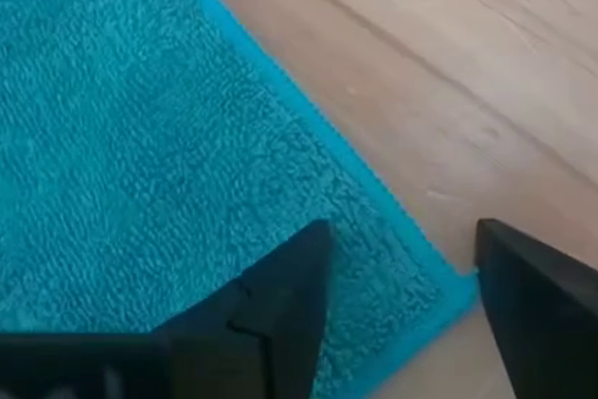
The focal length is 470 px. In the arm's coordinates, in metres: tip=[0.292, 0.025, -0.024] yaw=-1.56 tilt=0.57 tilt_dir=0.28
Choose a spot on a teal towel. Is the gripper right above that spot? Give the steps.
Teal towel: pixel (121, 154)
Where the gripper would land: (404, 236)
Gap right in the image ≈ -0.072 m
Gap up in the image ≈ 0.020 m
Image right, in the arm's axes = (cos(yaw), sin(yaw)) = (cos(-1.56), sin(-1.56)) = (0.011, -1.000)
Image up, in the arm's axes = (-sin(yaw), cos(yaw)) = (1.000, 0.011)
Move = gap right × image right + gap up × image up = -0.072 × (0.011, -1.000) + 0.020 × (1.000, 0.011) = (0.019, 0.072) m
New position = tip + move = (0.292, 0.025) + (0.019, 0.072) = (0.311, 0.097) m
Length of the move = √(0.019² + 0.072²) = 0.074 m
Lined up (within 0.02 m)? 0.074 ≥ 0.02, so no
